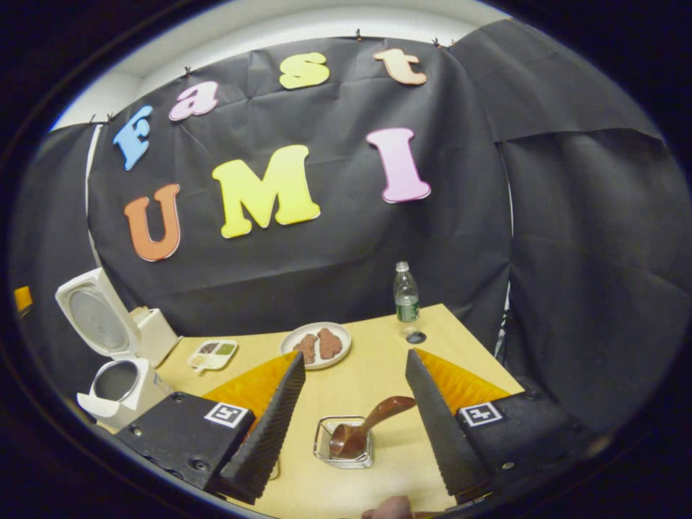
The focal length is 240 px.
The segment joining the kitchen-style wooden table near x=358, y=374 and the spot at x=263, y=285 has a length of forty-eight centimetres.
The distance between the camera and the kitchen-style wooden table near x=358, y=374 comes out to forty-six centimetres.
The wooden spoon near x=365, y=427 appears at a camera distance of twenty-one centimetres.
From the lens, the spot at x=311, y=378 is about forty-seven centimetres away.
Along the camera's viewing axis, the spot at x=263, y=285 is seventy-six centimetres out.
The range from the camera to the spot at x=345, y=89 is sixty-eight centimetres.
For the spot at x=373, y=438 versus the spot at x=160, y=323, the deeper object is the spot at x=160, y=323.
